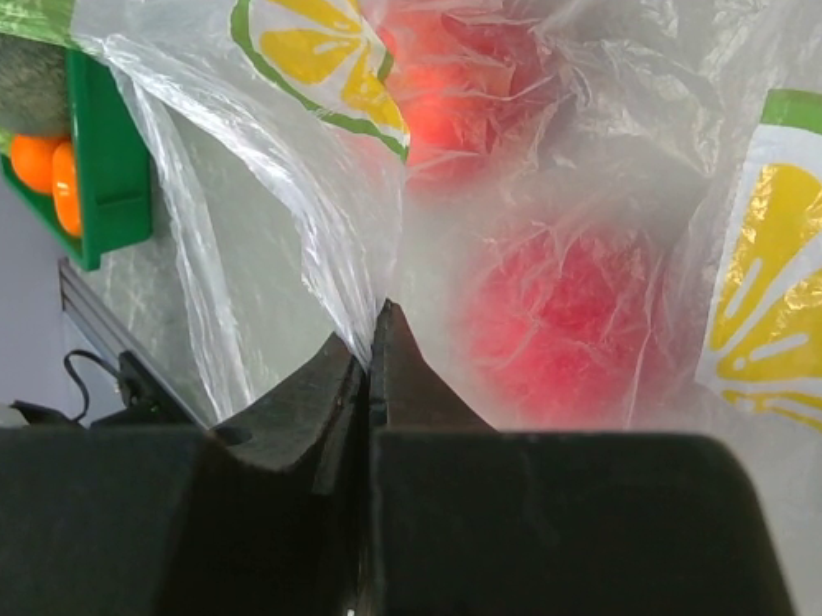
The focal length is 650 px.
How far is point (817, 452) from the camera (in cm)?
21.2
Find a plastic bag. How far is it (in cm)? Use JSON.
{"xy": [615, 25], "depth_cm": 23.2}
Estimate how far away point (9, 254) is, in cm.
75.8
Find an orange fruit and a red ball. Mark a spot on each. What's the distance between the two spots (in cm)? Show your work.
Orange fruit: pixel (66, 190), depth ≈ 54.1 cm
Red ball: pixel (557, 325), depth ≈ 28.1 cm
Gap across the image ≈ 35.7 cm
Depth gap = 54.1 - 28.1 = 26.0 cm
Total distance = sqrt(gap across the image^2 + depth gap^2) = sqrt(35.7^2 + 26.0^2) = 44.2 cm
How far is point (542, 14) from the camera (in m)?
0.252
